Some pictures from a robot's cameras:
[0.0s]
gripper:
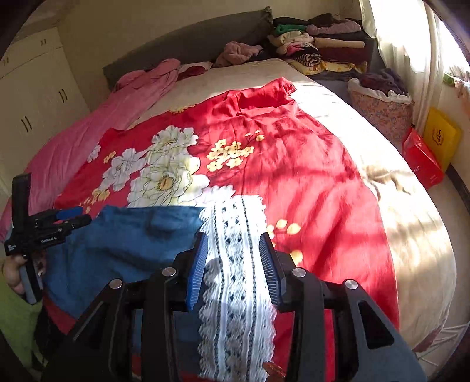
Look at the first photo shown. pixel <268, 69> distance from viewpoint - 92 centimeters
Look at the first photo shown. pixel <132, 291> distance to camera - 6 centimeters
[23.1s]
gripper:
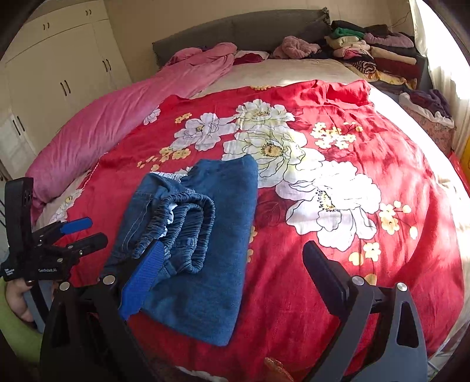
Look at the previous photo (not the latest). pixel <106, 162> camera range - 43 centimeters
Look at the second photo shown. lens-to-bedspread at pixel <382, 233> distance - 15 centimeters
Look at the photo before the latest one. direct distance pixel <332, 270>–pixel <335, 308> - 10 centimeters
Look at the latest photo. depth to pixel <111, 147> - 55 centimeters
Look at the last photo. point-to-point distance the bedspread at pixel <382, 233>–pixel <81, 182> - 77 centimeters
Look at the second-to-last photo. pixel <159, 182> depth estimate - 33 centimeters
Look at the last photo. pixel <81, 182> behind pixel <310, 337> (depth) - 35 centimeters
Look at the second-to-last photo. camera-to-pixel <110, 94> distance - 102 centimeters
